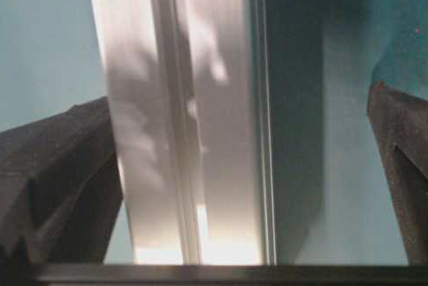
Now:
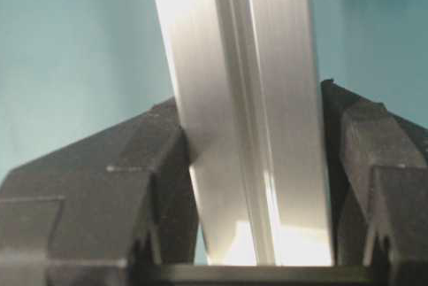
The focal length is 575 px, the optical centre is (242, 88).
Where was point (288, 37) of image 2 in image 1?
moved
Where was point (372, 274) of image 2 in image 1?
on the gripper
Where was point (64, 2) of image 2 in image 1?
out of view
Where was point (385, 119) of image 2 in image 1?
on the gripper
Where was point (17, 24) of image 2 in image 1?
out of view
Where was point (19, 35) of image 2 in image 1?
out of view
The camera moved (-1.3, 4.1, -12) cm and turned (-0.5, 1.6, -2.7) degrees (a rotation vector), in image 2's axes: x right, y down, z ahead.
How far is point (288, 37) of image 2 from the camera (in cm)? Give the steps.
Same point in image 1: it moved, so can't triangulate
Depth ≈ 10.9 cm
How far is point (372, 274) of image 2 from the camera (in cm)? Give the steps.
Same point in image 1: it moves with the camera, so can't triangulate
Depth ≈ 7.3 cm
